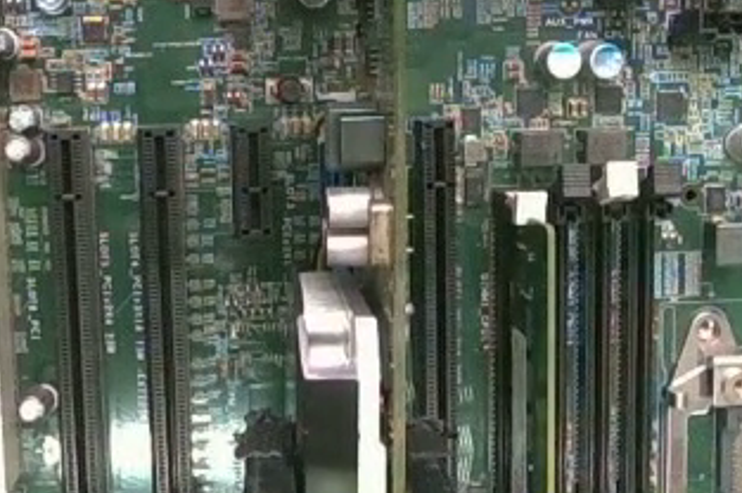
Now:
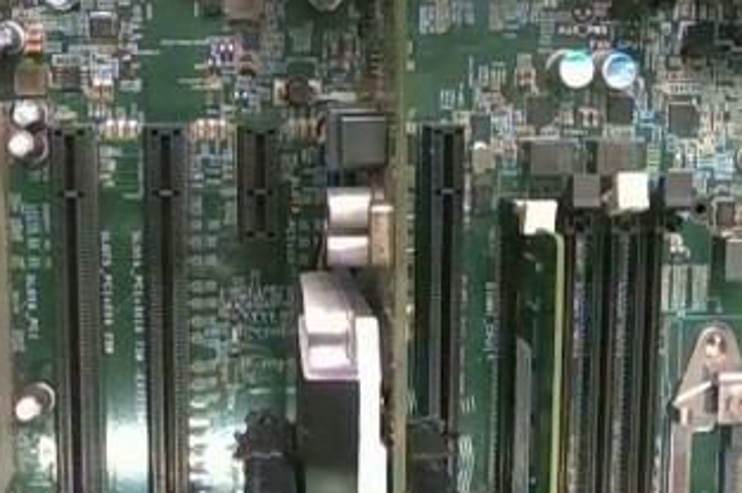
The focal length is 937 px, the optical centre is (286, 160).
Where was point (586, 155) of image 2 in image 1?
[577, 145]
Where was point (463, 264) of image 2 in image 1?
[457, 256]
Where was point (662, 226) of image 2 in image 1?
[653, 213]
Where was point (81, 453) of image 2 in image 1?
[85, 453]
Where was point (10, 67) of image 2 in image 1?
[5, 73]
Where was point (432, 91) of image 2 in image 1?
[422, 85]
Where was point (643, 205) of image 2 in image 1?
[633, 193]
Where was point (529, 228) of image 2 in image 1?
[521, 219]
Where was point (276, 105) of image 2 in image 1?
[268, 103]
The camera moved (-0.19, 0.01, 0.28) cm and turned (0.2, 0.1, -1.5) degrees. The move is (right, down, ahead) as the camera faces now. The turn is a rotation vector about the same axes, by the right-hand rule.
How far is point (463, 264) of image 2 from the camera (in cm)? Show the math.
In image 1: (457, 256)
Lens distortion: small
Corrected for the turn = (457, 256) rotated by (-0.2, -0.1, 1.5) degrees = (453, 264)
Parallax in x = 453 − 463 = -10 px
Pixels from centre = 453 − 286 = 167 px
Depth = (focal length × move right − pixels from centre × move ahead) / parallax = (937 × (-0.19) − 167 × 0.28) / (-10) = (-178.03 − 46.76) / (-10) = -224.79 / (-10) = 22.5 cm
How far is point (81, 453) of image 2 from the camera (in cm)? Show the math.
In image 1: (85, 453)
Lens distortion: small
Corrected for the turn = (85, 453) rotated by (-0.2, -0.1, 1.5) degrees = (75, 451)
Parallax in x = 75 − 81 = -6 px, too small to triangulate
Estimated depth ≈ 21.3 cm
